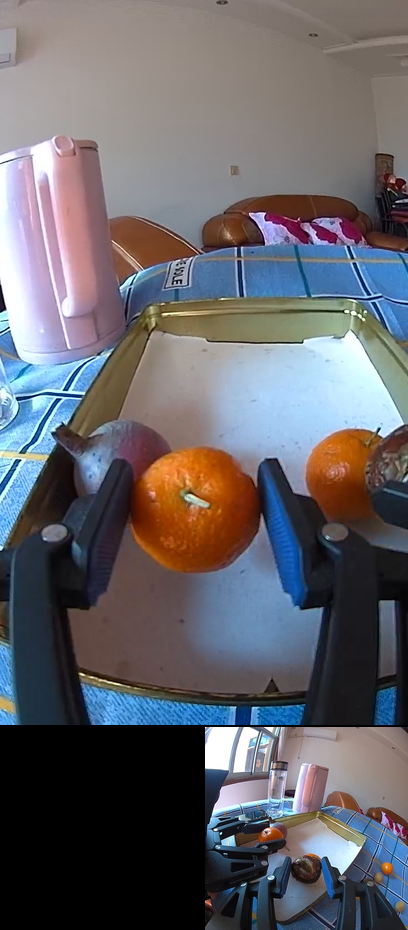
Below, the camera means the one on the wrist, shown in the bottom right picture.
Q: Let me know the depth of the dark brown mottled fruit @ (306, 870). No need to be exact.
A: It's roughly 0.10 m from the lens.
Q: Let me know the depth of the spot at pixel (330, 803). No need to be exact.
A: It's roughly 1.69 m from the lens.
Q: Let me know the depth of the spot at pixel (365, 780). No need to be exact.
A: It's roughly 1.92 m from the lens.
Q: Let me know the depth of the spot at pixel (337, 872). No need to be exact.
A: It's roughly 0.08 m from the lens.
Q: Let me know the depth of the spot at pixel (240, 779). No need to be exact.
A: It's roughly 0.98 m from the lens.
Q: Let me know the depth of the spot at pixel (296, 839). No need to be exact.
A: It's roughly 0.25 m from the lens.
